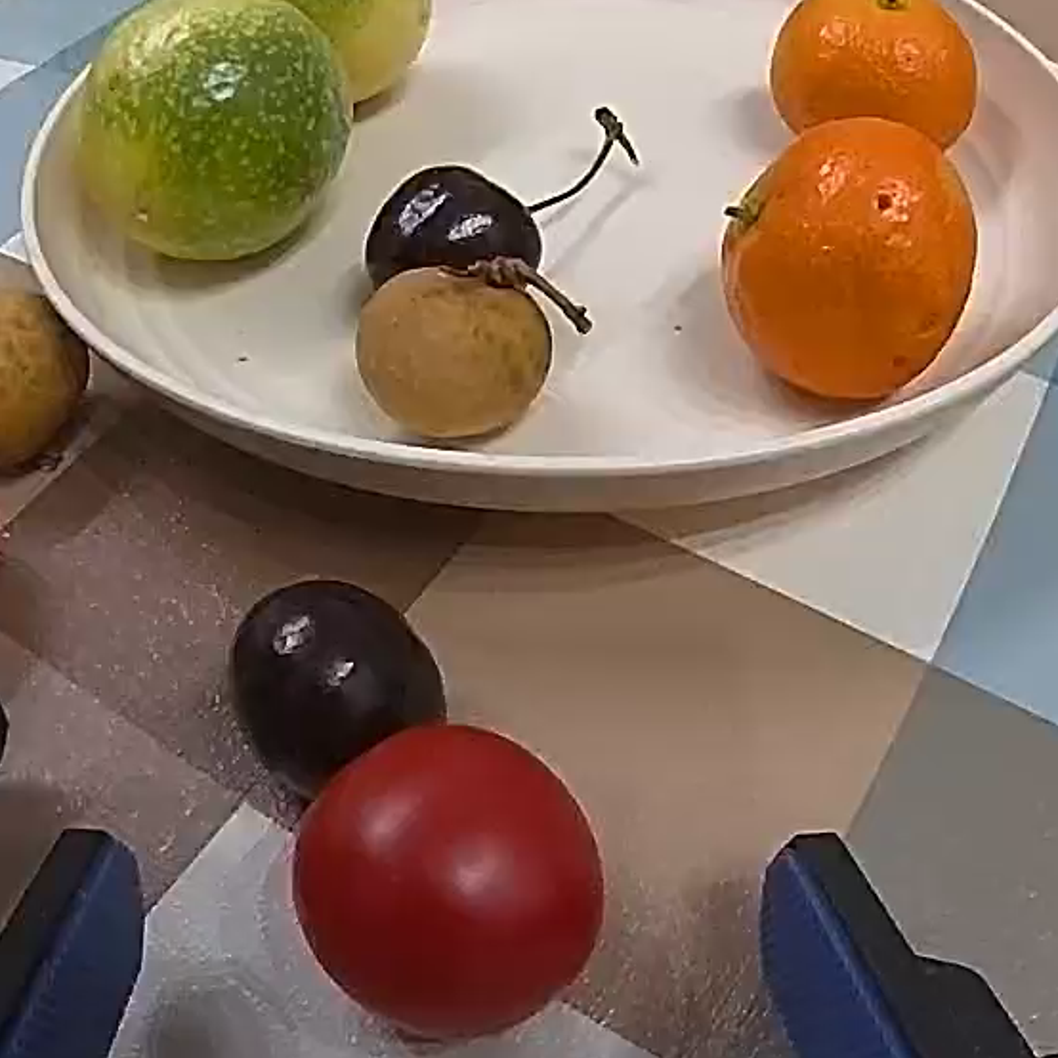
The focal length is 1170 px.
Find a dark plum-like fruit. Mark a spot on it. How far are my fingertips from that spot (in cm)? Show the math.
Where the fingertips would meet: at (456, 886), depth ≈ 12.9 cm
Dark plum-like fruit: at (337, 682), depth ≈ 14.2 cm
Forward = object depth - fingertip depth = 14.2 - 12.9 = 1.3 cm
Right of the fingertips ≈ -1.4 cm
Down from the fingertips ≈ -2.2 cm
Distance = sqrt(forward^2 + right^2 + down^2) = sqrt(1.3^2 + (-1.4)^2 + (-2.2)^2) = 2.9 cm
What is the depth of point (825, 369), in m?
0.177
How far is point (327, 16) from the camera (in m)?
0.231
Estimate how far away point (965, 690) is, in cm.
15.9
